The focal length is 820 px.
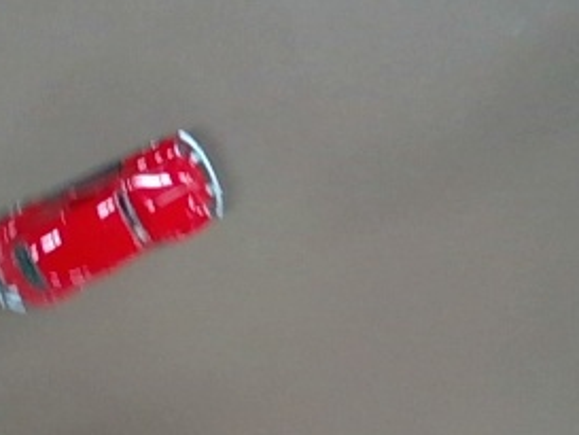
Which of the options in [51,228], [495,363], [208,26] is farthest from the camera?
[495,363]

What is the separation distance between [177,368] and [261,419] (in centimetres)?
5.4

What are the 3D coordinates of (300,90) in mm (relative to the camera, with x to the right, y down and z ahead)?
(4, -60, 400)

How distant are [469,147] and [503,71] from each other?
40 mm

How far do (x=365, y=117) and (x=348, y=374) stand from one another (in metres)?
0.133

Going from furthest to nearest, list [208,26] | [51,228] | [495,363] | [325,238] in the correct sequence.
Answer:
[495,363] > [325,238] > [208,26] > [51,228]

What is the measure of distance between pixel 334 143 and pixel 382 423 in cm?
15.3

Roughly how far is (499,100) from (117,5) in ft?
0.626

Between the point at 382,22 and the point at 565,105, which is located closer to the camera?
the point at 382,22

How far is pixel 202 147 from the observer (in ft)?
1.297

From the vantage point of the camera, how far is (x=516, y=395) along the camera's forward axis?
455 mm

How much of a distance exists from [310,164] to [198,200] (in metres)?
0.063

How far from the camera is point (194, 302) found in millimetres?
408

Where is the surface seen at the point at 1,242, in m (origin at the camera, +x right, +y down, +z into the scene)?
(-0.133, 0.012, 0.369)

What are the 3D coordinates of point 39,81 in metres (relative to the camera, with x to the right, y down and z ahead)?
(-0.115, -0.062, 0.374)

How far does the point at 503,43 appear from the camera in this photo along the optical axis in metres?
0.416

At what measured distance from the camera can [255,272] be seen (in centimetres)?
41.2

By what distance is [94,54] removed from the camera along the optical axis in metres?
0.377

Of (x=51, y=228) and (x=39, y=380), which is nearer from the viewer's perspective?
(x=51, y=228)

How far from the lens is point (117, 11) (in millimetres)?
375

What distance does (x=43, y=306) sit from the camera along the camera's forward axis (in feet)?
1.288

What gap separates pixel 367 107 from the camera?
408mm
